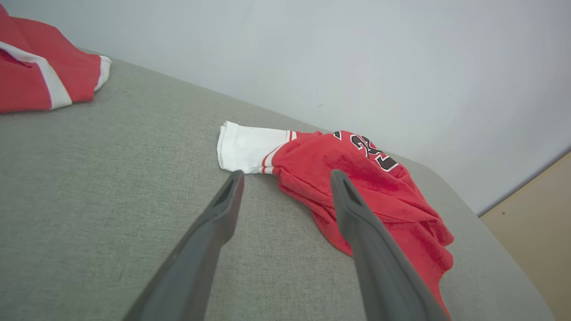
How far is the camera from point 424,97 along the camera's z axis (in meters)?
0.640

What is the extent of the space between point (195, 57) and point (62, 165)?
1.305ft

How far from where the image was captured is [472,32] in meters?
0.531

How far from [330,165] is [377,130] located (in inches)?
21.13

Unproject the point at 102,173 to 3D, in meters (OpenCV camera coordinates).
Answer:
(-0.147, 0.017, 0.173)

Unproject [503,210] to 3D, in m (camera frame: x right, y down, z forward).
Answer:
(1.166, 0.305, 1.088)

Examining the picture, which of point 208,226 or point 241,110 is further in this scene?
point 241,110

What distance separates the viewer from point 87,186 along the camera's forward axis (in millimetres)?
162

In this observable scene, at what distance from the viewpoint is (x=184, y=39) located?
463mm

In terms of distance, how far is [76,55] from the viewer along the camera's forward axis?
0.818 feet

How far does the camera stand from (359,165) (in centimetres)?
24.8

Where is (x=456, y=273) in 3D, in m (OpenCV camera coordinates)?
(0.237, 0.166, 0.284)

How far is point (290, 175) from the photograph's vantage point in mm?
217

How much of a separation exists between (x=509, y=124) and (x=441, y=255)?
86.4 cm

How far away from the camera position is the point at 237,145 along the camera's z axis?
0.840 ft

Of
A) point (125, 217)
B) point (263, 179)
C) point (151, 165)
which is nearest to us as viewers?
point (125, 217)

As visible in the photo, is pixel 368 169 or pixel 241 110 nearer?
pixel 368 169

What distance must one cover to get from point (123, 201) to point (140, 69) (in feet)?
0.804

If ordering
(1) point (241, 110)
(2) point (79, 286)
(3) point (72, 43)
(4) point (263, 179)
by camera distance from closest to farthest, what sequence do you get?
(2) point (79, 286), (4) point (263, 179), (1) point (241, 110), (3) point (72, 43)

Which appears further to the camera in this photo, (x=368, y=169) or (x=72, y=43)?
(x=72, y=43)

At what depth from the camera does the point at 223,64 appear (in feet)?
1.663

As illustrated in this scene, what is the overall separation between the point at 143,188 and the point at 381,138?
0.703 m

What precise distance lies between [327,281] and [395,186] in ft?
0.478
